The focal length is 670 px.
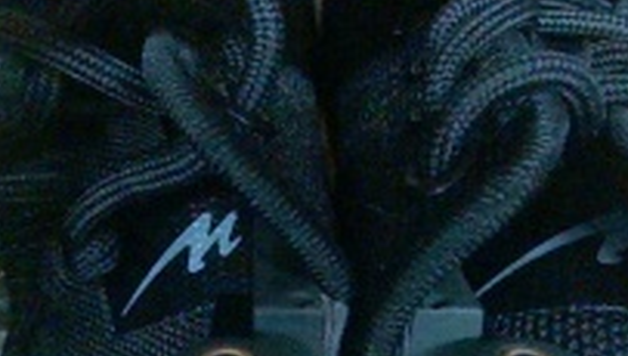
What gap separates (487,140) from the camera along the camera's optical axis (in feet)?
0.296

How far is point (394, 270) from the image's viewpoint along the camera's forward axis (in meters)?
0.083

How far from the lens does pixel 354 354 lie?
81 mm

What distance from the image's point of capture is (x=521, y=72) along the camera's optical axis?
0.292 feet

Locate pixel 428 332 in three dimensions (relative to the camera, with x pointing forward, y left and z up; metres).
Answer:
(0.080, -0.014, -0.019)

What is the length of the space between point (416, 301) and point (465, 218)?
0.012 meters

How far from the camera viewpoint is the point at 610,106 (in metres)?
0.092

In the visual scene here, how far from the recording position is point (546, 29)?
97 mm

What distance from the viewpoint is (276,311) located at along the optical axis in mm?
81

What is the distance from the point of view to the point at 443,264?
0.081 metres

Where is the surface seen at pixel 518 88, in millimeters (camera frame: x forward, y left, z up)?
(89, -26, 11)
